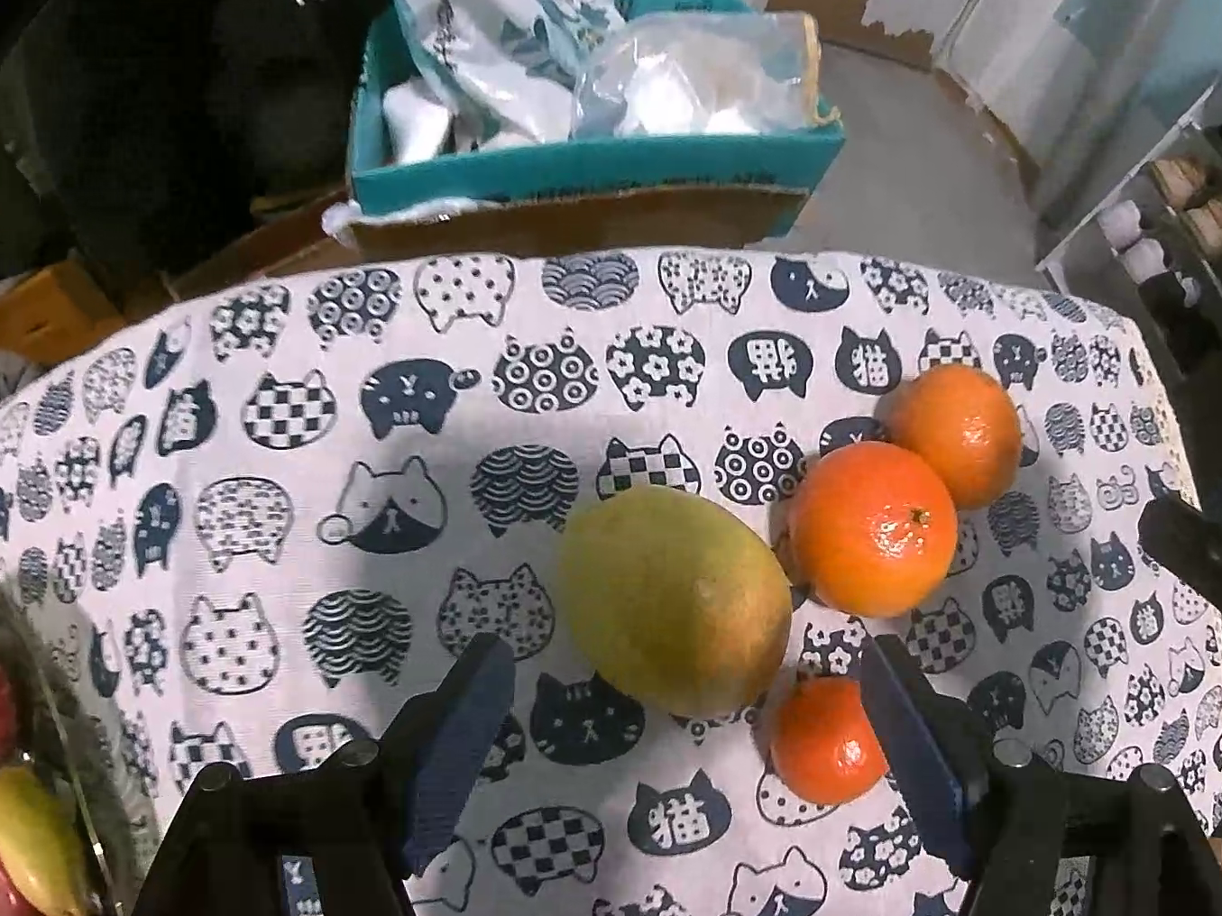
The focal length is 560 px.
Query: For a two-finger grasp, how wide is the yellow-green mango at (672, 597)? Answer in a sentence.
Result: The width across the yellow-green mango at (672, 597) works out to 7.2 centimeters.
Query: Which one is closer up, the cat-print tablecloth at (326, 516) or the blue box at (597, 164)? Answer in a sentence.
Result: Between the cat-print tablecloth at (326, 516) and the blue box at (597, 164), the one closer to the camera is the cat-print tablecloth.
Query: Please give distance of the yellow-green mango at (672, 597) from the small tangerine at (823, 741). Answer in a sentence.
Result: The vector from the yellow-green mango at (672, 597) to the small tangerine at (823, 741) has a length of 7.8 centimeters.
Query: What's the distance to the yellow-green mango at (672, 597) from the camera position? Answer in a sentence.
Result: The z-distance from the camera to the yellow-green mango at (672, 597) is 14.5 centimeters.
Query: What is the distance between the camera and the small tangerine at (823, 741)? Answer in a sentence.
Result: The range from the camera to the small tangerine at (823, 741) is 16.7 centimeters.
